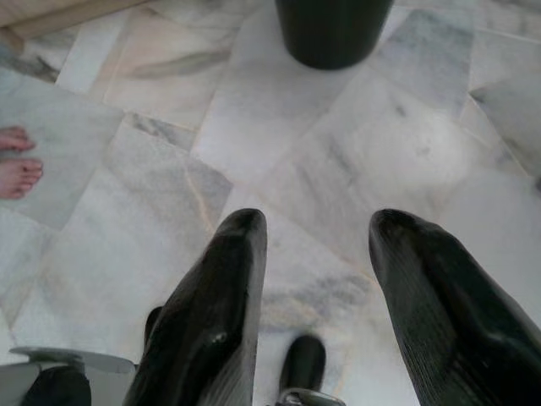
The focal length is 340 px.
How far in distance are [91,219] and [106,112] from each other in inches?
10.28

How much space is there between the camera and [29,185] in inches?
30.37

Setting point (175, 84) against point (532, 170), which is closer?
point (532, 170)

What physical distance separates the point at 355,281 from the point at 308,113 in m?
0.36

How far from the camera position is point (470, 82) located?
722 mm

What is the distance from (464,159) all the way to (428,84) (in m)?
0.18

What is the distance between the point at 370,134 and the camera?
2.351ft

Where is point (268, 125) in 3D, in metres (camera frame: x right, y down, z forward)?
(-0.003, -0.161, 0.750)

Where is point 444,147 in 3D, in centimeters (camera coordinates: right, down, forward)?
(35.5, -10.4, 69.3)

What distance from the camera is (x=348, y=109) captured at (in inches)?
29.06

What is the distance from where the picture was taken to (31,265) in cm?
72.4

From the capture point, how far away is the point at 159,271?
2.256 ft

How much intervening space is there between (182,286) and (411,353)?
0.05m

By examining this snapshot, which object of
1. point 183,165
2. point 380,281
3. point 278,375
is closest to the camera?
point 380,281

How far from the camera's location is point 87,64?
85.5 cm

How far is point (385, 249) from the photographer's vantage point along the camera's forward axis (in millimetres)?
89

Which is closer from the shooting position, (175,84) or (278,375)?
(278,375)

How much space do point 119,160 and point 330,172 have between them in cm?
46.8

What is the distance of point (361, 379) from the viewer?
1.951 feet

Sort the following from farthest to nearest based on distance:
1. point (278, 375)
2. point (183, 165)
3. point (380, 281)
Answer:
point (183, 165), point (278, 375), point (380, 281)

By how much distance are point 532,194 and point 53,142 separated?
1035mm

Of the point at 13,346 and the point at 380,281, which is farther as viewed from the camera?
the point at 13,346

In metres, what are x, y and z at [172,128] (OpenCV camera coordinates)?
(-0.221, -0.158, 0.773)
